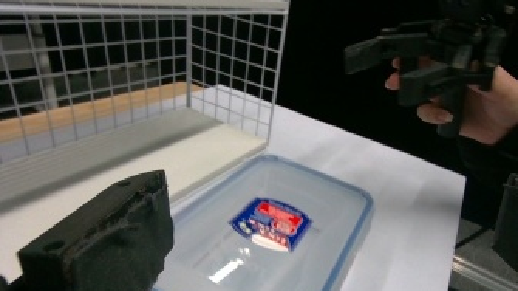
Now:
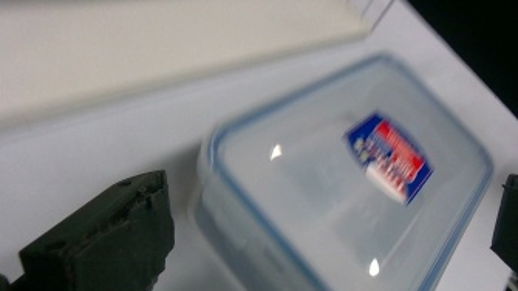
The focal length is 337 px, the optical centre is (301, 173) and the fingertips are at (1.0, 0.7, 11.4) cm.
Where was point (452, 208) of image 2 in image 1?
[335, 242]
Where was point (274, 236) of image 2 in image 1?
out of view
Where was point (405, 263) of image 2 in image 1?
out of view
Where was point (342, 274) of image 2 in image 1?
out of view
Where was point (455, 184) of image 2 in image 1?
[336, 225]
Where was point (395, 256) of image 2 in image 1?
out of view
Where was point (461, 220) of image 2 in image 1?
[345, 248]
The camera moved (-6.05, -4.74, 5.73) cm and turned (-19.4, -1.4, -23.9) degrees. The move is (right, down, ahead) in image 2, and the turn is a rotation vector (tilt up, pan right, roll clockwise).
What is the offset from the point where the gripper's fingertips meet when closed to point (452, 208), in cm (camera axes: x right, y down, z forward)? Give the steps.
Match in image 1: (335, 242)
Lens distortion: small
Without the rotation = (335, 242) rotated by (19.4, 1.4, 23.9) degrees = (336, 139)
Parallax in x = 336 - 452 = -116 px
Pixels from centre = 336 - 301 = 35 px
Depth = (focal length * move right - pixels from centre * move ahead) / parallax = (337 * (-6.05) - 35 * 5.73) / (-116) = (-2038.85 - 200.55) / (-116) = -2239.4 / (-116) = 19.3 cm
Right of the camera = (x - centre x) * depth / focal length = (452 - 301) * 19.3 / 337 = 8.6 cm
Down from the camera = (y - centre y) * depth / focal length = (208 - 173) * 19.3 / 337 = 2.0 cm
Offset = (right, down, depth) - fingertips = (8.6, 2.0, 19.3) - (1.0, 0.7, 11.4) = (7.6, 1.3, 7.9) cm
Would the fingertips close on that exact spot? no
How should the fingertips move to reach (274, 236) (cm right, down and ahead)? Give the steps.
Match in image 1: out of view, so can't triangulate
Depth by eye ≈ 13.0 cm
Right of the camera = (x - centre x) * depth / focal length = (274 - 301) * 13.0 / 337 = -1.0 cm
Down from the camera = (y - centre y) * depth / focal length = (236 - 173) * 13.0 / 337 = 2.4 cm
Offset = (right, down, depth) - fingertips = (-1.0, 2.4, 13.0) - (1.0, 0.7, 11.4) = (-2.0, 1.7, 1.6) cm
Would the fingertips close on that exact spot? no
